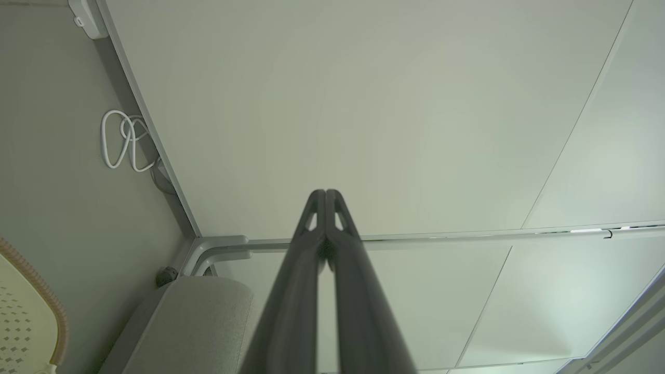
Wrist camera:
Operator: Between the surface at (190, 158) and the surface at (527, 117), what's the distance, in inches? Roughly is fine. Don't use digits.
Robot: Thirty-seven inches
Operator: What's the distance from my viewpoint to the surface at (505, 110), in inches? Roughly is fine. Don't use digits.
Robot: Twenty-six inches
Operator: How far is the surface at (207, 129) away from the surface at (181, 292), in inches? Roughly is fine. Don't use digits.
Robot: Seventeen inches
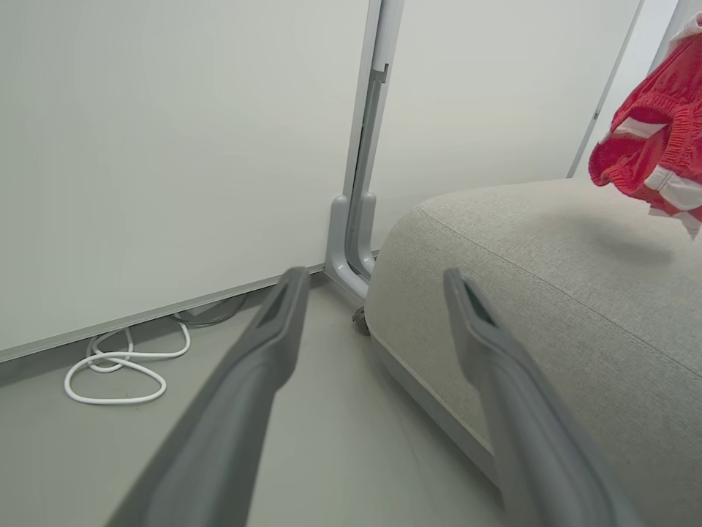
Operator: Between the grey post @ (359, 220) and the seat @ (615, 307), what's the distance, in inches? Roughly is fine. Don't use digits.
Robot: Twenty-two inches
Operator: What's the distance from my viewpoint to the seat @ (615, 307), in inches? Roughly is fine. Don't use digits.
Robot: Twelve inches
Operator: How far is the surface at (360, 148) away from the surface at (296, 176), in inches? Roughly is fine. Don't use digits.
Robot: Six inches
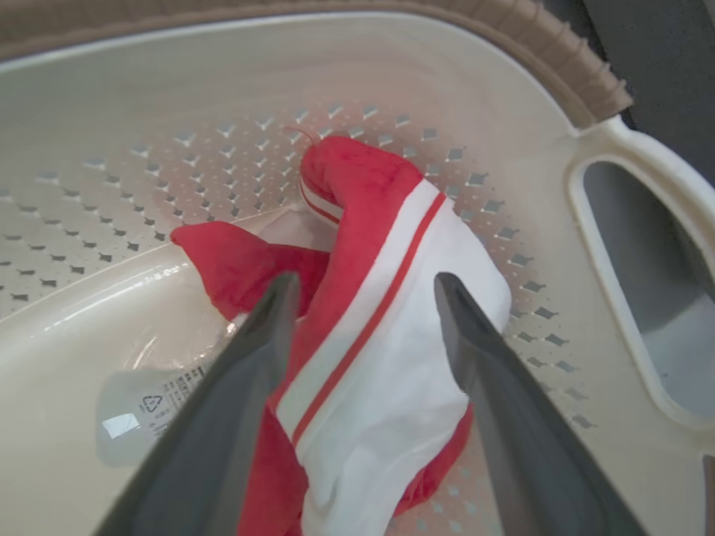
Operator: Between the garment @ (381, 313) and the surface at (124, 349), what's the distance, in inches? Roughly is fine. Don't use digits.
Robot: Six inches
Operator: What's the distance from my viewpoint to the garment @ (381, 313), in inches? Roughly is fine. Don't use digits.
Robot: Five inches
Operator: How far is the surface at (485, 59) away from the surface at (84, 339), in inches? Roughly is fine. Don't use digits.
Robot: Nine inches
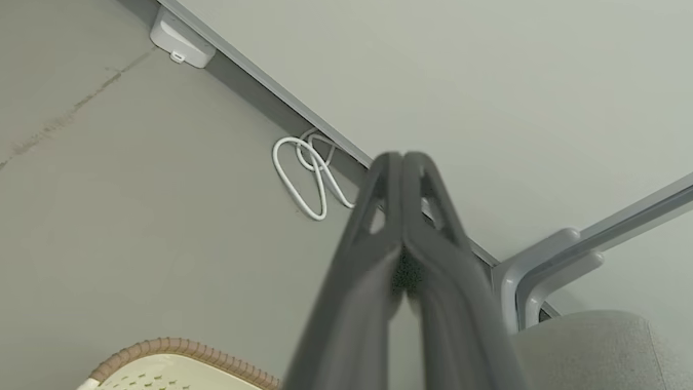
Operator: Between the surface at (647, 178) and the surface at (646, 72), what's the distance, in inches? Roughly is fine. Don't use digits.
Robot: Eight inches
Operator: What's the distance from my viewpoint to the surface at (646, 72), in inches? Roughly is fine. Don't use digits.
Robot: Twenty-six inches
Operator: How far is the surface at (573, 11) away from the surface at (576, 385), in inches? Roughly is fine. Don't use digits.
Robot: Nineteen inches
